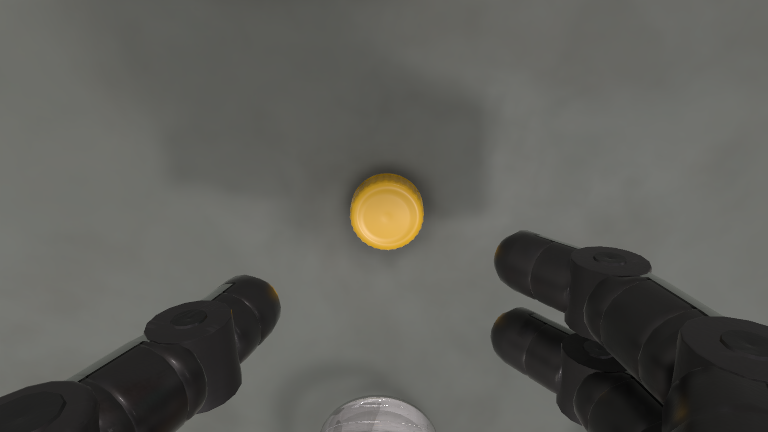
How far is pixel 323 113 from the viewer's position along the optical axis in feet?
0.620

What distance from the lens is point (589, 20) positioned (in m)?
0.177

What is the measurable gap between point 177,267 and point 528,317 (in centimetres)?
16.1

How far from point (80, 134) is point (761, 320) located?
31.9 cm

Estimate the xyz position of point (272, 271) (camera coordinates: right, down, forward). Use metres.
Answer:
(-0.052, 0.026, 0.211)

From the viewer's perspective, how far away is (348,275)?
21.2cm

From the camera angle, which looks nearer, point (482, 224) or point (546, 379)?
point (546, 379)

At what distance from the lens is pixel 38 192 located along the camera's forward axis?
0.201m

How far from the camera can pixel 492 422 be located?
0.237m

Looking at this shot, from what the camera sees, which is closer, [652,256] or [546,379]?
[546,379]

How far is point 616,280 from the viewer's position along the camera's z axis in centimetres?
9.1

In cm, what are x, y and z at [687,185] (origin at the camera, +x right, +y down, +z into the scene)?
(13.0, -1.3, 19.6)

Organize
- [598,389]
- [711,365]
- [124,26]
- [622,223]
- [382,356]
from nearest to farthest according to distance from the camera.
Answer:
[711,365] → [598,389] → [124,26] → [622,223] → [382,356]

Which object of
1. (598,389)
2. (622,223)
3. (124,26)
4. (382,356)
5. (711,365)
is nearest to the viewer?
(711,365)

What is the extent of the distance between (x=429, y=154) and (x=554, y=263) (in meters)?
0.098

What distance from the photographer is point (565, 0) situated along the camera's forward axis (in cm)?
17.4

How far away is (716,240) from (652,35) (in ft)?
0.315

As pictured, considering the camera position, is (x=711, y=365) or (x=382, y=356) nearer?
(x=711, y=365)

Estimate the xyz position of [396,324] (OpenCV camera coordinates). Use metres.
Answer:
(0.006, 0.052, 0.219)

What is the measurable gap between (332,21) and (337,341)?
0.473 feet

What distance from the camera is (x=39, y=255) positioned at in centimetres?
21.1

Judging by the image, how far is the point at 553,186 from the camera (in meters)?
0.197

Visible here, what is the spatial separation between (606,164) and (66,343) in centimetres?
26.7
